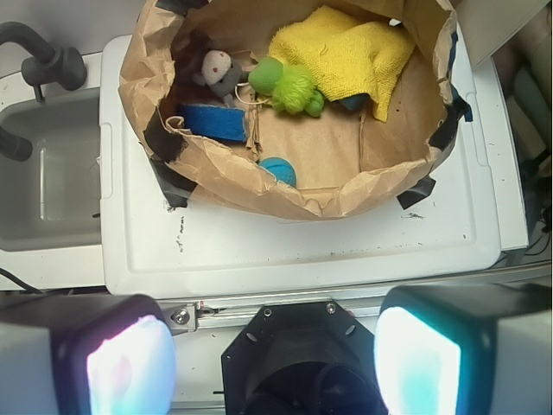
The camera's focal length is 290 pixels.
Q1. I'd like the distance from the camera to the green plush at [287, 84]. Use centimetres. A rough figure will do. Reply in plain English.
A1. I'd say 26 centimetres.

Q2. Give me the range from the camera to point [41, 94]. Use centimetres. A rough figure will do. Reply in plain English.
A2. The depth is 33 centimetres.

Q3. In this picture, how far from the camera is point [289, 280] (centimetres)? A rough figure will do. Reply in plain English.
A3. Approximately 28 centimetres.

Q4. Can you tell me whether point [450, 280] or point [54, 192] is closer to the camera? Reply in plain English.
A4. It's point [450, 280].

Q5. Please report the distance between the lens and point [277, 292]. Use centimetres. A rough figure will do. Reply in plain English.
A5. 28 centimetres.

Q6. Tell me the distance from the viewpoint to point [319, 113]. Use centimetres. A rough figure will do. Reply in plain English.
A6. The depth is 28 centimetres.

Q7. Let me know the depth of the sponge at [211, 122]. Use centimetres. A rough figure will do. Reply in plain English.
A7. Around 27 centimetres.

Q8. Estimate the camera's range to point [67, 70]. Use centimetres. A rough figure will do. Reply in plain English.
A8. Around 30 centimetres.

